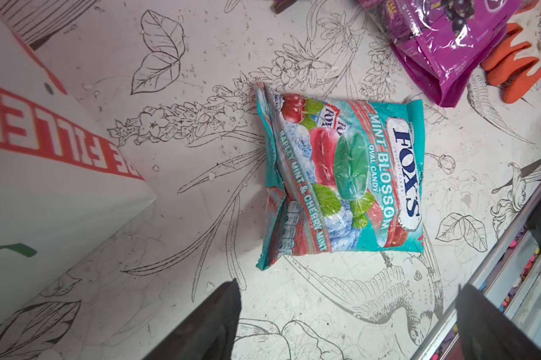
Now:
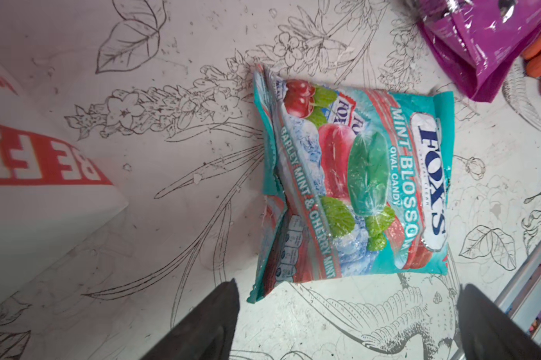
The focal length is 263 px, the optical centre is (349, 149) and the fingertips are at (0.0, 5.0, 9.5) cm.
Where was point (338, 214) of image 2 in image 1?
[327, 198]
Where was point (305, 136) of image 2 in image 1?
[299, 137]
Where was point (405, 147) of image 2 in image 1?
[381, 145]
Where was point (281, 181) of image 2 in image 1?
[280, 174]
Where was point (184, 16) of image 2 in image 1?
[199, 47]
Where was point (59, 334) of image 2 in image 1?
[103, 303]
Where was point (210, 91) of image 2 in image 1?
[221, 106]
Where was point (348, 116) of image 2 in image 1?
[333, 121]
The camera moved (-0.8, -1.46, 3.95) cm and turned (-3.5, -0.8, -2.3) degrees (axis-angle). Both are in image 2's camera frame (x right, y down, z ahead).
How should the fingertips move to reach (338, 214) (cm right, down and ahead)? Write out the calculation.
Match in image 1: (327, 198)
Lens distortion: small
Without the rotation = (327, 198) rotated by (3.5, 0.8, 2.3) degrees = (329, 181)
Disparity in y = 181 - 214 = -33 px
Pixels from centre = 181 - 149 = 32 px
Depth = (focal length × move down - pixels from centre × move ahead) / disparity = (263 × (-1.46) - 32 × 3.95) / (-33) = (-383.98 - 126.4) / (-33) = -510.38 / (-33) = 15.5 cm
Right of the camera ≈ -0.7 cm
Down from the camera ≈ 3.6 cm
From the fingertips = (right, down, depth) - fingertips = (-0.7, 3.6, 15.5) - (0.0, 5.0, 9.5) = (-0.7, -1.4, 6.0) cm
Between the fingers? no
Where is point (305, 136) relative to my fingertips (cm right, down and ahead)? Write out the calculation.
Match in image 1: (299, 137)
Lens distortion: small
Without the rotation = (299, 137) rotated by (3.5, 0.8, 2.3) degrees = (303, 119)
Disparity in y = 119 - 136 = -17 px
Pixels from centre = 119 - 149 = -30 px
Depth = (focal length × move down - pixels from centre × move ahead) / disparity = (263 × (-1.46) - (-30) × 3.95) / (-17) = (-383.98 - (-118.5)) / (-17) = -265.48 / (-17) = 15.6 cm
Right of the camera = (x - centre x) × depth / focal length = (305 - 349) × 15.6 / 263 = -2.6 cm
Down from the camera = (y - centre y) × depth / focal length = (136 - 149) × 15.6 / 263 = -0.8 cm
From the fingertips = (right, down, depth) - fingertips = (-2.6, -0.8, 15.6) - (0.0, 5.0, 9.5) = (-2.6, -5.8, 6.1) cm
Between the fingers? no
